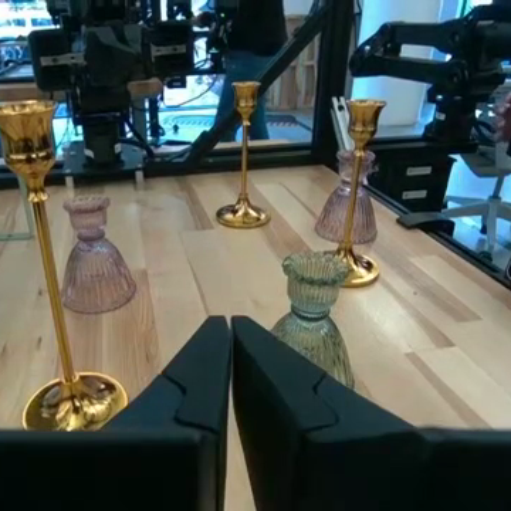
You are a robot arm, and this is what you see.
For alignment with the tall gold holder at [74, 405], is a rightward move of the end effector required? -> No
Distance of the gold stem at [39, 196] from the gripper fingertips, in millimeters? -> Roughly 160 mm
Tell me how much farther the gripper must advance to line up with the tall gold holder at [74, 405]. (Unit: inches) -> Roughly 5.6 in
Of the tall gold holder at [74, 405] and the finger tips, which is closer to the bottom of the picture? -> The tall gold holder at [74, 405]
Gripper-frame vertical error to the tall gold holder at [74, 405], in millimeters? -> 128 mm down
